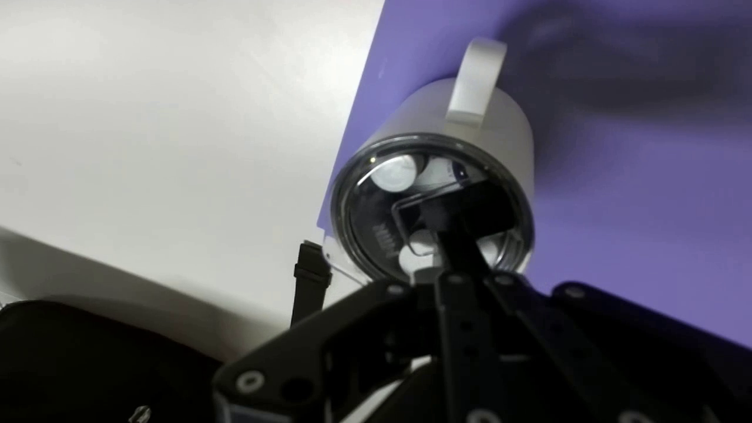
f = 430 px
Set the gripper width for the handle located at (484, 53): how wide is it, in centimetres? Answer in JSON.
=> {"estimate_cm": 1.4}
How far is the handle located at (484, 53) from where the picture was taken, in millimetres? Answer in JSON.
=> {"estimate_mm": 163}
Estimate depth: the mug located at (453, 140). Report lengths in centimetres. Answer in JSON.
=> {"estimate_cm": 16.0}
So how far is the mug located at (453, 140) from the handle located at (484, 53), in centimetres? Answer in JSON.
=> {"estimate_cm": 3.6}
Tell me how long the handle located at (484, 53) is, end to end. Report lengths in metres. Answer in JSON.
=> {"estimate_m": 0.034}
